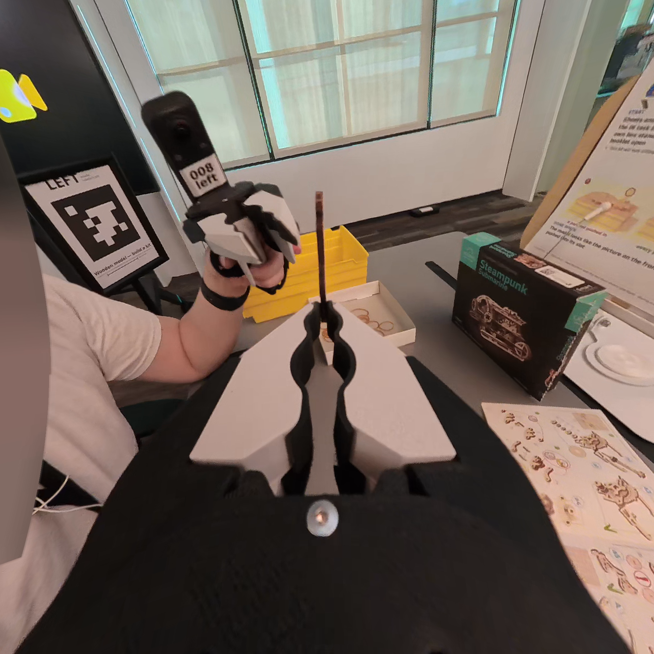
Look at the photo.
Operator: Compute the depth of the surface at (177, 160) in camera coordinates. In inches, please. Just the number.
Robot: 9.9
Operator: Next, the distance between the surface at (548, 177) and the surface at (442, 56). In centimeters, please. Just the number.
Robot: 158.6
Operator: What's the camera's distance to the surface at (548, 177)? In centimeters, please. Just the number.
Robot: 283.1
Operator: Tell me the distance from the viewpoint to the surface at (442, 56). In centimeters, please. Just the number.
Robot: 239.9
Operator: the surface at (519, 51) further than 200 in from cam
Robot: no
